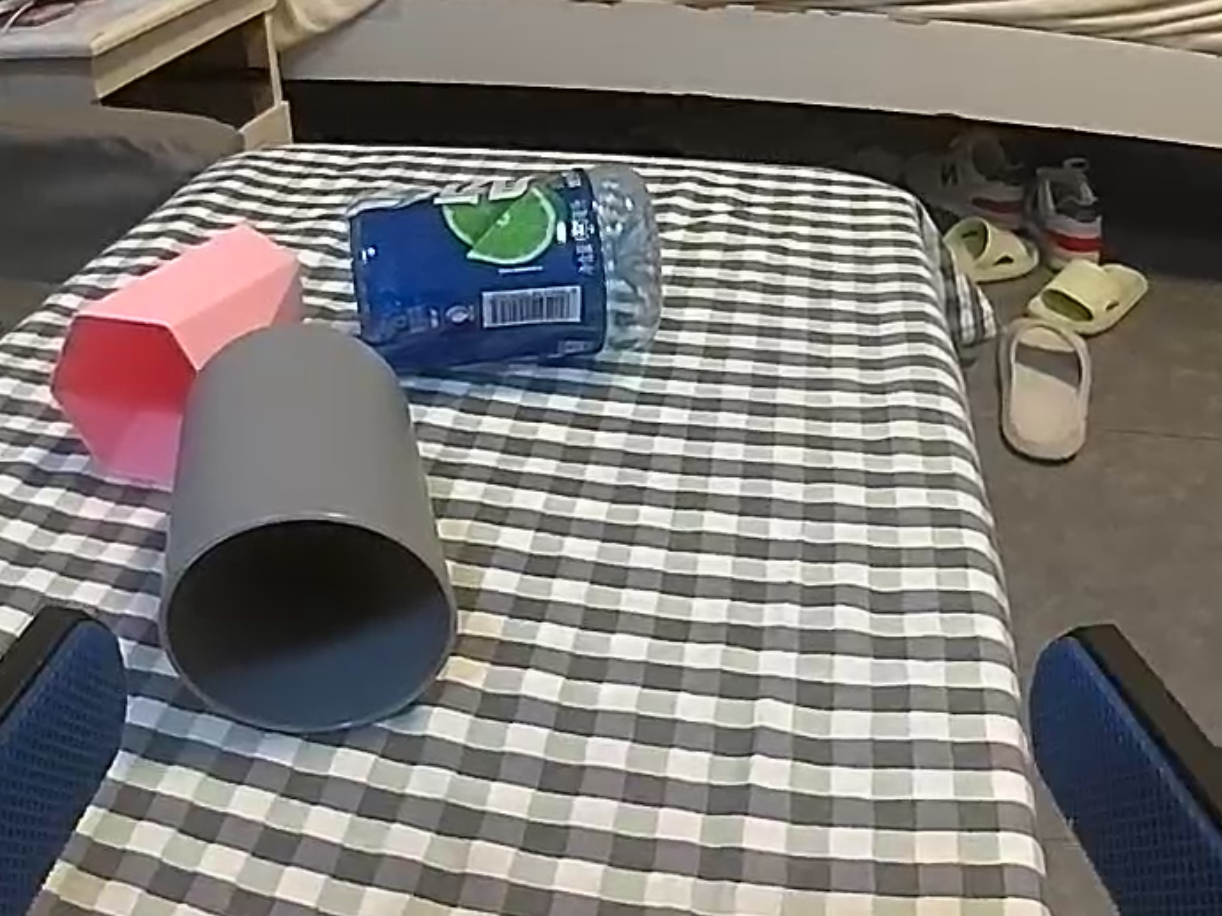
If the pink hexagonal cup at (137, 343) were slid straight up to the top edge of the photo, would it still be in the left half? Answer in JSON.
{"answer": "yes"}
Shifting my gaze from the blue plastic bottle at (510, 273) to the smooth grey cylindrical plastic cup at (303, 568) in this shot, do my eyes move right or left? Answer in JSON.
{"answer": "left"}
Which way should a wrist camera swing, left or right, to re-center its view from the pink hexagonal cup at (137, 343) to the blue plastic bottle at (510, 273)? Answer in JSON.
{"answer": "right"}
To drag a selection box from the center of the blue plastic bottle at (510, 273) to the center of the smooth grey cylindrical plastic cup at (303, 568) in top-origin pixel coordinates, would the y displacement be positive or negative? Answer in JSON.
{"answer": "positive"}
